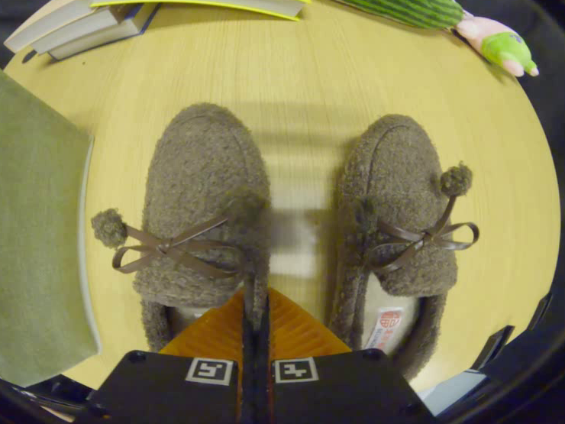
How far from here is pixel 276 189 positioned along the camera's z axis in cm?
19.0

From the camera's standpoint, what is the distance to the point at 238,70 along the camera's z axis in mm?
199

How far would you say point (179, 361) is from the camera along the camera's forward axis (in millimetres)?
63

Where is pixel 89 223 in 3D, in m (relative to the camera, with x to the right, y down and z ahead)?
(-0.176, 0.017, 0.176)

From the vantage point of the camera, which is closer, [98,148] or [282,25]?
[98,148]

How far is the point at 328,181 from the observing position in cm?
19.4

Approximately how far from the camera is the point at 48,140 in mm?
122

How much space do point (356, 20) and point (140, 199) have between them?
371 mm

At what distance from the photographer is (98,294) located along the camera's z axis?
6.91 inches

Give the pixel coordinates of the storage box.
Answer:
(2,221)

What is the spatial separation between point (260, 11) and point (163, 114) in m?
0.204

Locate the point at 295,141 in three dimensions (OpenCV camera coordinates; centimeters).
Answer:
(1.2, -6.5, 19.4)

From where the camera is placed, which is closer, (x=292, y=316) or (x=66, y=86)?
(x=292, y=316)

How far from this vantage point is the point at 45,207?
0.130 m

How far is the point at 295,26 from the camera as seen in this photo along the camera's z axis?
212 millimetres

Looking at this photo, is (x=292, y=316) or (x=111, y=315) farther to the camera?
(x=111, y=315)

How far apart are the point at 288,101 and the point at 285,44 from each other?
9.5 centimetres

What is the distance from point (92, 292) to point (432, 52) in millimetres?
546
